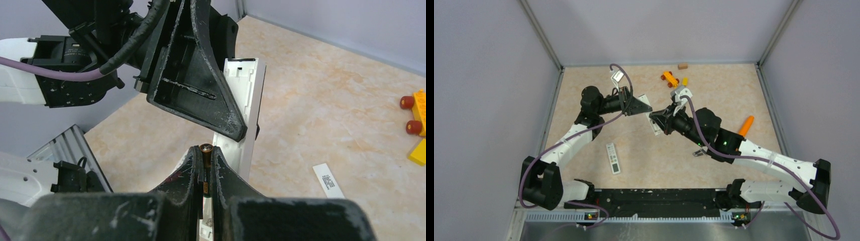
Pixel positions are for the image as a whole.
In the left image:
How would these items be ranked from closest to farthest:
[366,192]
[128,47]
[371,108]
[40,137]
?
[128,47], [366,192], [371,108], [40,137]

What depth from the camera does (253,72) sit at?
16.3cm

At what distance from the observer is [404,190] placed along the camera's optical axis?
0.378m

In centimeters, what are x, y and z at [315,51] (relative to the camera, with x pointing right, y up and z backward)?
(29.6, 20.3, -62.6)

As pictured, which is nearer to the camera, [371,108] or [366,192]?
[366,192]

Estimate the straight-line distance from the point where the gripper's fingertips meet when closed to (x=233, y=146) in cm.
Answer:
2.8

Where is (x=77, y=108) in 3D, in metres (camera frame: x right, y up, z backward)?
(-0.419, 0.041, -0.664)

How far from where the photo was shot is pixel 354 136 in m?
0.456

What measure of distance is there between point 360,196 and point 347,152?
90 mm

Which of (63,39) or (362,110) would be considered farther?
(362,110)

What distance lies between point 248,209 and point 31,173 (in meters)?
0.434

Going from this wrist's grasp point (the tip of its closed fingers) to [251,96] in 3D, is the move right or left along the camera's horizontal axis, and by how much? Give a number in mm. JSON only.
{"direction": "right", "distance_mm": 33}

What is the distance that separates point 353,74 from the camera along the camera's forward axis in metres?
0.550

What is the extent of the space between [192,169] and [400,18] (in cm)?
62.6

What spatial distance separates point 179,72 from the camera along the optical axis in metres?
0.186

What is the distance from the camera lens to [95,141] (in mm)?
618

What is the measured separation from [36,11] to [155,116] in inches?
14.06

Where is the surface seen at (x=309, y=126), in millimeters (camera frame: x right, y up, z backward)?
(220, -10, -493)

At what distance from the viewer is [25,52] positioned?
22.5 cm

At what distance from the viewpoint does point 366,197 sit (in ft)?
1.266

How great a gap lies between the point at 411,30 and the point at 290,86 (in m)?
0.278

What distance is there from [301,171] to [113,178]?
438 millimetres

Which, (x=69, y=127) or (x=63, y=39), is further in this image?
(x=69, y=127)

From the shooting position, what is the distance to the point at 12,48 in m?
0.224

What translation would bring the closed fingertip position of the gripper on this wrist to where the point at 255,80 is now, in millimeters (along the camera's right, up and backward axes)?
(35, 52, -14)

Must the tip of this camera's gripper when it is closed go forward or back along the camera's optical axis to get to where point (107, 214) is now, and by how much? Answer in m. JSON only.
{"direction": "back", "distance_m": 0.117}

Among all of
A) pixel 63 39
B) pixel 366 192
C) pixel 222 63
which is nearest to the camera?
pixel 222 63
